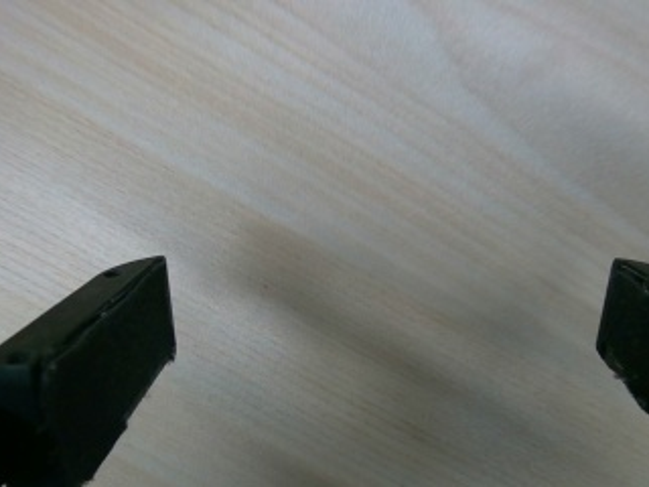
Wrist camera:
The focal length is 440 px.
Looking at this photo, is the point at (562, 76) farther from the camera than the point at (92, 337)? Format: JSON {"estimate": true}
Looking at this photo, is the point at (94, 343) farther from the camera than the point at (609, 246)? Format: JSON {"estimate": false}
what is distance of the point at (61, 214) to the camera
I need it in m. Format: JSON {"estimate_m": 0.116}
